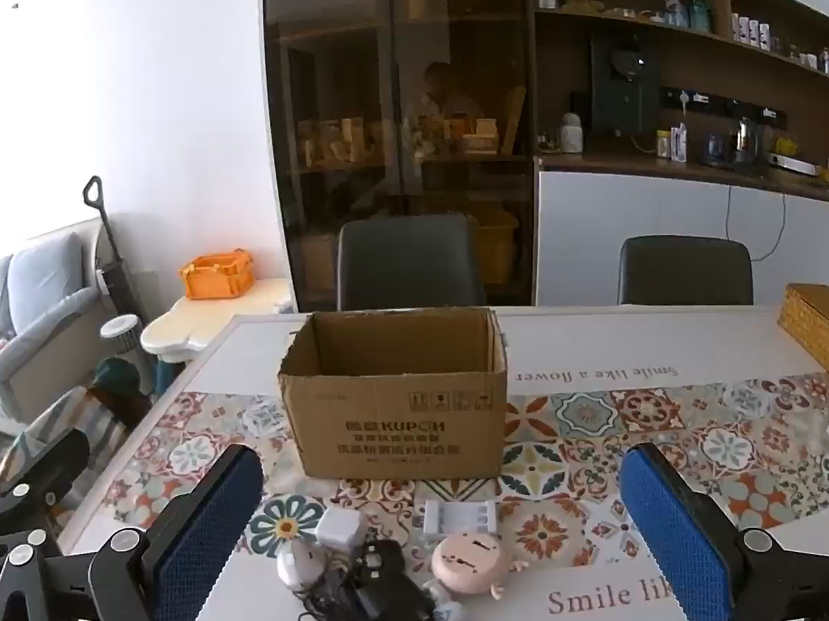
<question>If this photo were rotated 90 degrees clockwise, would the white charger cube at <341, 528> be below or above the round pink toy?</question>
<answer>above</answer>
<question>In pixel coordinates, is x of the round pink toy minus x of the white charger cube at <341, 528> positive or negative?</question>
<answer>positive</answer>
